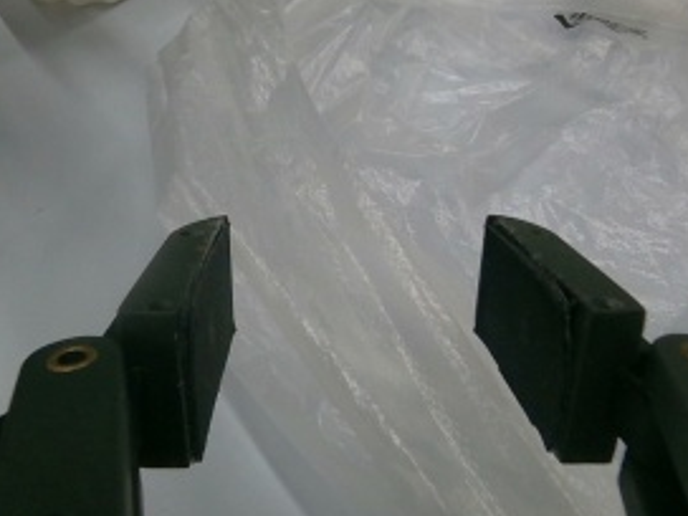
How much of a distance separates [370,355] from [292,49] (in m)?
0.152

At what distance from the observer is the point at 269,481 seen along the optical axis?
154 mm

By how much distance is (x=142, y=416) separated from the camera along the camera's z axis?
7.2cm

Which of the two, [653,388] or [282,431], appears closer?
[653,388]

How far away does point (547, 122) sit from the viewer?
0.663 feet

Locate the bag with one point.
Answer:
(547,130)

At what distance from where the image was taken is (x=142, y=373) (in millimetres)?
71

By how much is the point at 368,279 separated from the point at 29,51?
0.773 ft

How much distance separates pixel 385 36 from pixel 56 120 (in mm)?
157

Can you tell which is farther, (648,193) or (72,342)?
(648,193)

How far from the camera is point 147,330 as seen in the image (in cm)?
7.1

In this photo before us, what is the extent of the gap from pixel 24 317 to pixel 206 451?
9.1 centimetres

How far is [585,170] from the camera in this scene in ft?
0.622

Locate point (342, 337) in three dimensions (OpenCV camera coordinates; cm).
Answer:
(-0.1, 2.5, 17.3)

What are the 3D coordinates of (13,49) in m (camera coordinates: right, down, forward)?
(-0.180, -0.114, 0.288)

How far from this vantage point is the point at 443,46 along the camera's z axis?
23.1 cm

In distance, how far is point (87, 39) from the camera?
282mm
